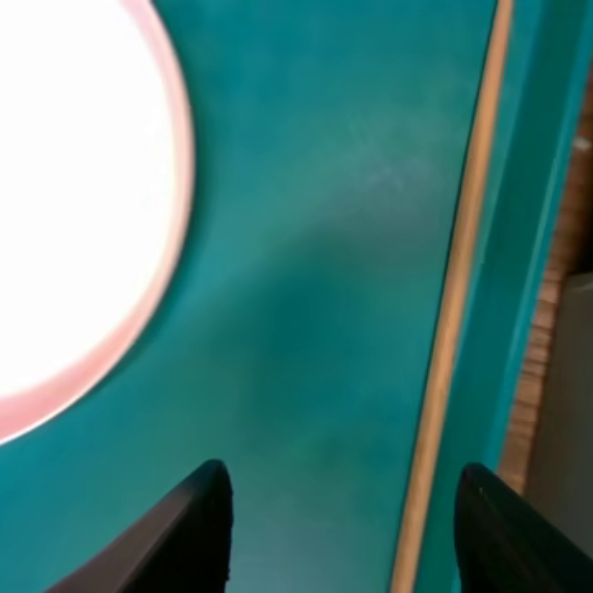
1. How much approach distance remains between the fingertips and the large white plate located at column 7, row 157?
Ignoring sideways offset, the large white plate is ahead of the fingertips along the approach axis by 10.5 cm.
2. what sideways move puts the gripper in line with the large white plate?
The arm's lateral step to align the jaws with the large white plate is 11.0 cm left.
